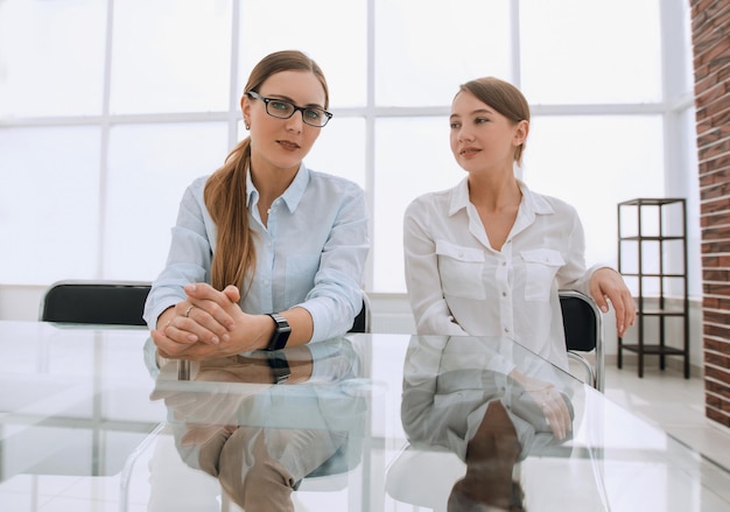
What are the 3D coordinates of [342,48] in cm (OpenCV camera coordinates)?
(-23, -207, 477)

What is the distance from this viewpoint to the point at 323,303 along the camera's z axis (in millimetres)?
1095

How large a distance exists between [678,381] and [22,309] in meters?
6.14

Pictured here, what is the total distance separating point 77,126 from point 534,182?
4.75 metres

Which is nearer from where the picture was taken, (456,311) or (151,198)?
(456,311)

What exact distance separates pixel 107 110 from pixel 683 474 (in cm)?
576

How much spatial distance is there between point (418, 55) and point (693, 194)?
2837mm

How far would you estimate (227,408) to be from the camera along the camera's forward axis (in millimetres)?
493

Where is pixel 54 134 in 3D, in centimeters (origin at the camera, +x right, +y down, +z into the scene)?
(-333, -130, 512)

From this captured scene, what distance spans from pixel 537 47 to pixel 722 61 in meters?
2.23

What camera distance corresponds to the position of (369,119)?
15.3 feet

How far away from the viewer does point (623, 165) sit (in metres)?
4.54

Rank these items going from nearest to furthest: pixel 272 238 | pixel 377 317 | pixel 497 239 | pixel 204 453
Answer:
1. pixel 204 453
2. pixel 272 238
3. pixel 497 239
4. pixel 377 317

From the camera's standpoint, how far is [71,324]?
130 centimetres

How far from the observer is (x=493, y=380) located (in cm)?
64

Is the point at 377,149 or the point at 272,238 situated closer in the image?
the point at 272,238

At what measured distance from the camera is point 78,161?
5055mm

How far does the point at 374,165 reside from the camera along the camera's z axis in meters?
4.70

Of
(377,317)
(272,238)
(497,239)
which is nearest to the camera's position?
(272,238)

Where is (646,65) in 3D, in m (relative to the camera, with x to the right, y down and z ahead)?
(2.65, -1.79, 4.49)

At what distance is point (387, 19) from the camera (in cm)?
470

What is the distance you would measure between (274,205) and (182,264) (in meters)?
0.29
